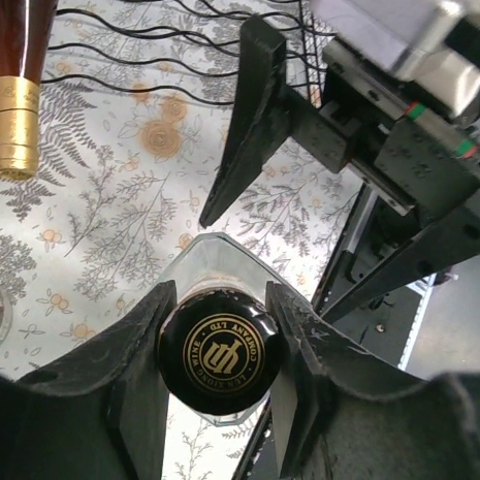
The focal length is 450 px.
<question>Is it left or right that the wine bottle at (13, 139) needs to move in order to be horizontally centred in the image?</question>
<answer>Right.</answer>
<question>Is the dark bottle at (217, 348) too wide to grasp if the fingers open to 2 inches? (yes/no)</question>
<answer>No.</answer>
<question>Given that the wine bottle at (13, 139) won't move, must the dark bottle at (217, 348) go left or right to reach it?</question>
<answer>Left.</answer>
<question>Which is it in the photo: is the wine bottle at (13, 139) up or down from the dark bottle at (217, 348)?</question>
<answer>Up.</answer>
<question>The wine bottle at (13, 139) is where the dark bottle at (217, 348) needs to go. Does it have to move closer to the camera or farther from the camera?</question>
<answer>Farther.</answer>
